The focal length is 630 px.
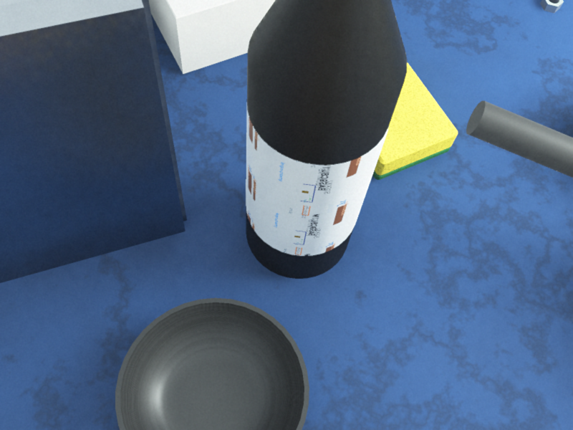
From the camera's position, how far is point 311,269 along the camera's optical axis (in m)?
0.430

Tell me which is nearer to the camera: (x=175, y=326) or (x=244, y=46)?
(x=175, y=326)

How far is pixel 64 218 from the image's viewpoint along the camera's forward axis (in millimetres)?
386

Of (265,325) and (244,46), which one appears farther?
(244,46)

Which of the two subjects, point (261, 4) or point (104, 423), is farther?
point (261, 4)

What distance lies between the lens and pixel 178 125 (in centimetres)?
49.7

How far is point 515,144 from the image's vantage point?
1.209 ft

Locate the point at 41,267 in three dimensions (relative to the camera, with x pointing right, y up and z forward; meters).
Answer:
(-0.168, -0.036, 0.429)

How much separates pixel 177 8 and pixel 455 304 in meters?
0.298

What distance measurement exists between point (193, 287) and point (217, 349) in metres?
0.049

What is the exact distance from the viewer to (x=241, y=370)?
0.406 meters

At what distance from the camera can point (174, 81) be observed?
1.698 feet

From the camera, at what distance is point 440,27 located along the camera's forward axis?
0.564 m

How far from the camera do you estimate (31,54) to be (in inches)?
10.48

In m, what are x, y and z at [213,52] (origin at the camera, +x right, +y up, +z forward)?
(-0.060, 0.134, 0.516)

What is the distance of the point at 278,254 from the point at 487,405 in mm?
168

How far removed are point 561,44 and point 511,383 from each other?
0.318 meters
